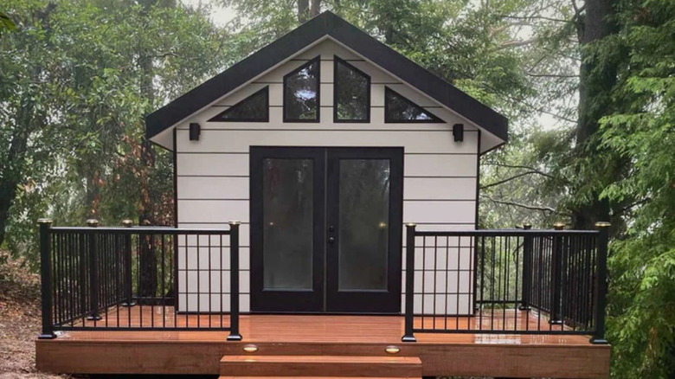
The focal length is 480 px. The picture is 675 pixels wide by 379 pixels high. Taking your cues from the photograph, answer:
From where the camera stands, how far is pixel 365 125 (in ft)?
17.0

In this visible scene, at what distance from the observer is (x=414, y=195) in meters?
5.17

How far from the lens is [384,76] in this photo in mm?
5145

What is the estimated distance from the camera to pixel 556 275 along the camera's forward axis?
4820 mm

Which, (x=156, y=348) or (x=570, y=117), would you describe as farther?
(x=570, y=117)

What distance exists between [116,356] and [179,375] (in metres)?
0.64

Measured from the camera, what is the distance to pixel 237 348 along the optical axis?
413 centimetres

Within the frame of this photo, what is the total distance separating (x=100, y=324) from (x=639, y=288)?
20.5 ft

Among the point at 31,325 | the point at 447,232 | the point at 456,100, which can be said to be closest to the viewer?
the point at 447,232

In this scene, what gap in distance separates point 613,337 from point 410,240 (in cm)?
428

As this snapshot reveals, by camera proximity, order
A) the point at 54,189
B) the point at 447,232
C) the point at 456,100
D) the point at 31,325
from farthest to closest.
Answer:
the point at 54,189, the point at 31,325, the point at 456,100, the point at 447,232

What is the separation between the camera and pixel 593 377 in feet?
13.5

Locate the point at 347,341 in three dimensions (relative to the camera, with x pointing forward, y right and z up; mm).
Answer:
(4191, 87, -1330)

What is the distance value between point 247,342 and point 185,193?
1.86 meters

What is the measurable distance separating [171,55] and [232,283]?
6774mm

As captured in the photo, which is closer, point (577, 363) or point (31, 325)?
point (577, 363)

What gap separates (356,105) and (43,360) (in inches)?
149

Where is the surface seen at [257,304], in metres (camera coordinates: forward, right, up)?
(5.20, -0.87, -1.25)

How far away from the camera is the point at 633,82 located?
5750mm

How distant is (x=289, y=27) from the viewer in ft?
37.2

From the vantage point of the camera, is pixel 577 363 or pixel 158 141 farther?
pixel 158 141

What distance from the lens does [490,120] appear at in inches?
191

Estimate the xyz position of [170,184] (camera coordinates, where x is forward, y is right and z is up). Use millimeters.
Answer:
(9250, -3218, 92)
